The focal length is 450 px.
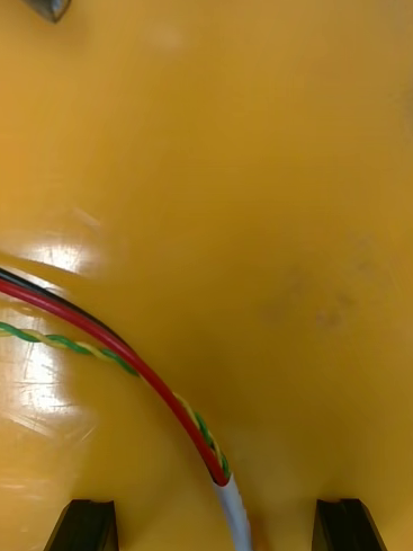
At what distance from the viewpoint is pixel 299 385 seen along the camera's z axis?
8.4 centimetres

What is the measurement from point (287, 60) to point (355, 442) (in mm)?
73

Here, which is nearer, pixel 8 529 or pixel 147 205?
pixel 147 205

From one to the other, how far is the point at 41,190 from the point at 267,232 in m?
0.037

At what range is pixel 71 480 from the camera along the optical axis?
9.6cm

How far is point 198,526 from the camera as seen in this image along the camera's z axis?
100mm

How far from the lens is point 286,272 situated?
0.248 feet

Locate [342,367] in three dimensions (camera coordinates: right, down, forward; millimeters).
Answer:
(26, 17, 83)

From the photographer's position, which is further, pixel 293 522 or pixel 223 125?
pixel 293 522

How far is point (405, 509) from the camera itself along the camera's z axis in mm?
97

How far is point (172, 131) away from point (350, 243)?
0.034m

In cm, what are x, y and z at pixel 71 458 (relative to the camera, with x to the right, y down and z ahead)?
(-2.9, 3.9, 9.3)

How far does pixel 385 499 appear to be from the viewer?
96 millimetres

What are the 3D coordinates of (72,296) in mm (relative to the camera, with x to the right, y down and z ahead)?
(-24, 4, 79)

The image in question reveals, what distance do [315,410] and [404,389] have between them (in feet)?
0.058

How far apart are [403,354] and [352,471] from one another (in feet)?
0.099

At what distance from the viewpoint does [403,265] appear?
0.075m

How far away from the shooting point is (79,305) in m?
0.079

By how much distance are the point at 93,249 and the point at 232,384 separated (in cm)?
3.6

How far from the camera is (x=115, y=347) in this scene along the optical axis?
3.16 inches

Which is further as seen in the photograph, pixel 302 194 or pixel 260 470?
pixel 260 470
